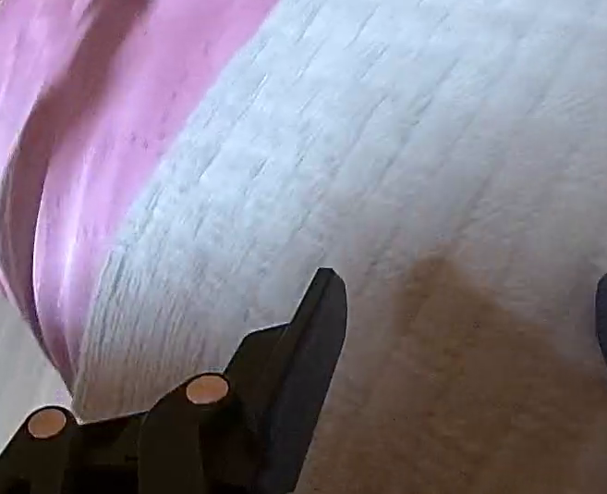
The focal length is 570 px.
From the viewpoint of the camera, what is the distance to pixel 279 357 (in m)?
0.10

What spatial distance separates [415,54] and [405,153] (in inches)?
1.38

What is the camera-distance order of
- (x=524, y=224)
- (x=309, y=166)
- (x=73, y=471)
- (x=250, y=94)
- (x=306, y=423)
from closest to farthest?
(x=73, y=471), (x=306, y=423), (x=524, y=224), (x=309, y=166), (x=250, y=94)

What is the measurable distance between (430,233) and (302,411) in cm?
5.8

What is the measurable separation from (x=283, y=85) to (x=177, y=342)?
0.09 meters

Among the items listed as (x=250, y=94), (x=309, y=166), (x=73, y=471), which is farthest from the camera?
(x=250, y=94)

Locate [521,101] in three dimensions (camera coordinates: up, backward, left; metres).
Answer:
(0.036, -0.132, -0.054)

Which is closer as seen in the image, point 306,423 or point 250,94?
point 306,423

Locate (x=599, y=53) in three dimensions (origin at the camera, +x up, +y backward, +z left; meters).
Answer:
(0.048, -0.125, -0.074)

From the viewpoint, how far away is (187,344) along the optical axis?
161 millimetres

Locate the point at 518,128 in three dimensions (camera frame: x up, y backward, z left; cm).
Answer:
(2.9, -13.0, -5.2)

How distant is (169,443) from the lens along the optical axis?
0.08 meters

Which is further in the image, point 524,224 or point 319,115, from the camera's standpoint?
point 319,115

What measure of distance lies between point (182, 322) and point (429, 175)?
83mm

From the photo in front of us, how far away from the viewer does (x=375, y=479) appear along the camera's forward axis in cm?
11.9

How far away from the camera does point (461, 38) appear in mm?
152

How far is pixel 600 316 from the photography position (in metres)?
0.10

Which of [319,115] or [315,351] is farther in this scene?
[319,115]

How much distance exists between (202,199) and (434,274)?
0.09 m

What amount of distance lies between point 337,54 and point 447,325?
9.9 cm

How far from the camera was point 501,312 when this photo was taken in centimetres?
11.7

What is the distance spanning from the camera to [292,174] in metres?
0.17

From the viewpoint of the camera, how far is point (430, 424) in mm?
116
